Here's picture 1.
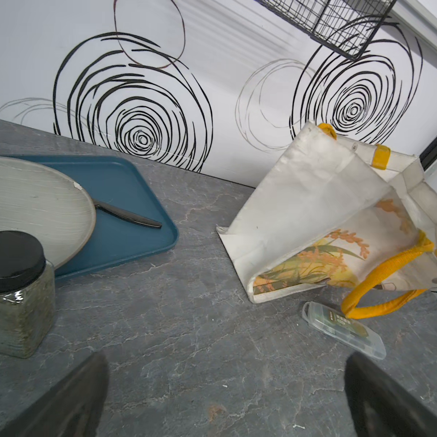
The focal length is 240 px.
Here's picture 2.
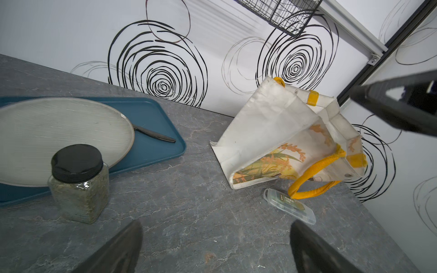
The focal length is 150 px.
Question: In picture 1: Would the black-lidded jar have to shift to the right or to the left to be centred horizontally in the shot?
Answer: right

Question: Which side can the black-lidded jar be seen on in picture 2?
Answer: left

